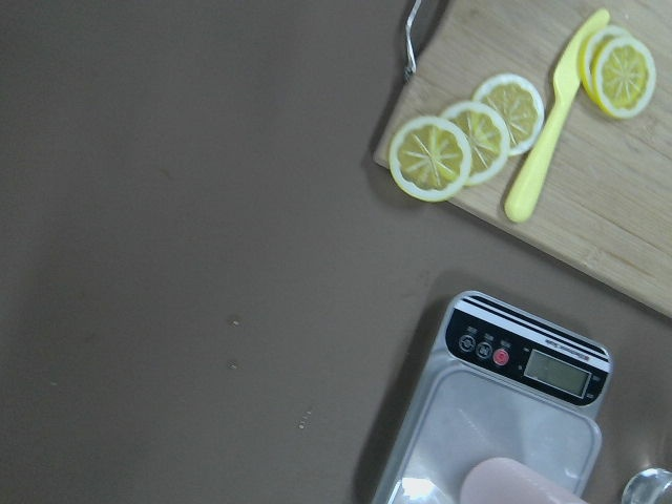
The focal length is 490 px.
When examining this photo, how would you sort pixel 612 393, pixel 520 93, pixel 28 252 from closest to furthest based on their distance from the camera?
pixel 28 252 → pixel 520 93 → pixel 612 393

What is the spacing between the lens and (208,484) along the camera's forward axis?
355 mm

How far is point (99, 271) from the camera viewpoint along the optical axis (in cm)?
33.4

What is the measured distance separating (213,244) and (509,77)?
25.6cm

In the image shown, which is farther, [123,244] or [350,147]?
[350,147]

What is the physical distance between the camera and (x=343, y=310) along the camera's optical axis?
0.366 meters

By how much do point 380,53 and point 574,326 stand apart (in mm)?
275

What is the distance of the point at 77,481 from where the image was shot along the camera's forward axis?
0.340 meters

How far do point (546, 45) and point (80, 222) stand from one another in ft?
1.214

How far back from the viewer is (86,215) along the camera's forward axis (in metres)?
0.330

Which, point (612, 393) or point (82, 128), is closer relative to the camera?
point (82, 128)

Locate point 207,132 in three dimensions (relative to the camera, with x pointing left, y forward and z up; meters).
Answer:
(0.090, 0.341, 0.085)

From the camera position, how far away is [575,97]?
1.268 feet

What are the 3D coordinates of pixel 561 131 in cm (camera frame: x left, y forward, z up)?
(-17.8, 38.7, 9.8)

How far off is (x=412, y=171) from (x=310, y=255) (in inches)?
3.76

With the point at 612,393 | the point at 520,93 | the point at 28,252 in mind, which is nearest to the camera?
the point at 28,252

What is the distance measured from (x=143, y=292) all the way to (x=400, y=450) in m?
0.215

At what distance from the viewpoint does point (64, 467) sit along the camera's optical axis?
33.8 cm

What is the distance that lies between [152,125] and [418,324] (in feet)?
0.792

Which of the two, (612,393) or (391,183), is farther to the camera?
(612,393)

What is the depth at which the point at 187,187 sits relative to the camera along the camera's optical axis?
341 mm

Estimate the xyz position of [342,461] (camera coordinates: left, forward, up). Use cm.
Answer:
(-0.5, 37.3, -15.8)

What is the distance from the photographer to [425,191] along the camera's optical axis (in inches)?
14.05
